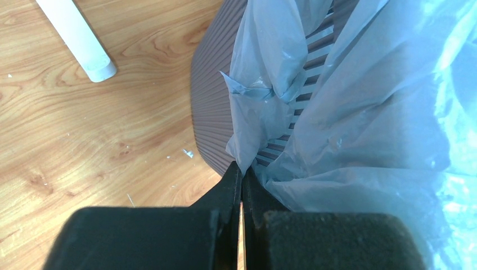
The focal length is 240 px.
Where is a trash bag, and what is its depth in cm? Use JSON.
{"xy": [265, 79], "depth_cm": 12.9}
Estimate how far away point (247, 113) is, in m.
0.126
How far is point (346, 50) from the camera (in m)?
0.103
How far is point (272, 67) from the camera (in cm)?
12.2
